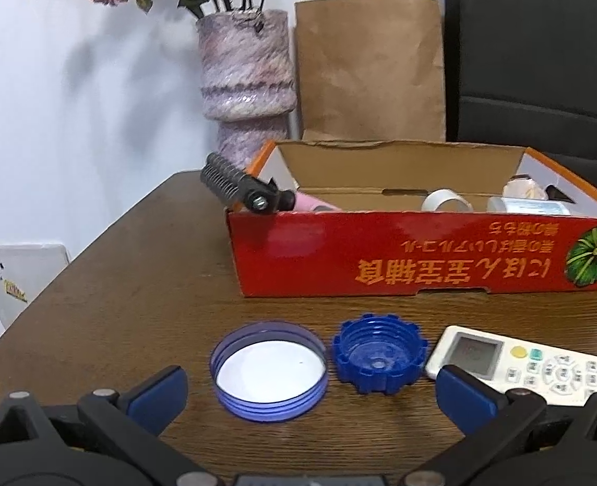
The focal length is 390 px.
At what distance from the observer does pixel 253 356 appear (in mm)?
224

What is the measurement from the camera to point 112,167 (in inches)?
26.46

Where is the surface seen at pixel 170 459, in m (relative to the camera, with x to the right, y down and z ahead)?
(-0.025, 0.041, 0.063)

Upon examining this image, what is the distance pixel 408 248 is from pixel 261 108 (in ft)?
1.00

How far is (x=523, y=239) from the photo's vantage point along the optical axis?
0.24 m

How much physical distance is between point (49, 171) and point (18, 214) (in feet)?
0.57

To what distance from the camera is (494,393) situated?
0.310 ft

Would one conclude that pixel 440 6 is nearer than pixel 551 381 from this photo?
No

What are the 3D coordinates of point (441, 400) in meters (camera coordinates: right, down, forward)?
(0.050, 0.055, 0.122)

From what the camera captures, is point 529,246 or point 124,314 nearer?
point 529,246

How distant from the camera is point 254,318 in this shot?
10.44 inches

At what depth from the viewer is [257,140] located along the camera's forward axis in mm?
507

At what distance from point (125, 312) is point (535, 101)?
1.718 ft

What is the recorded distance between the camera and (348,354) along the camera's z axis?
205 mm

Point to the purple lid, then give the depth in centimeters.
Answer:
(269, 377), 20.8 centimeters

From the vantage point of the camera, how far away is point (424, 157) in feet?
1.46

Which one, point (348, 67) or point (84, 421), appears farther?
point (348, 67)

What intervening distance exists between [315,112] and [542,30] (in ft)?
1.12
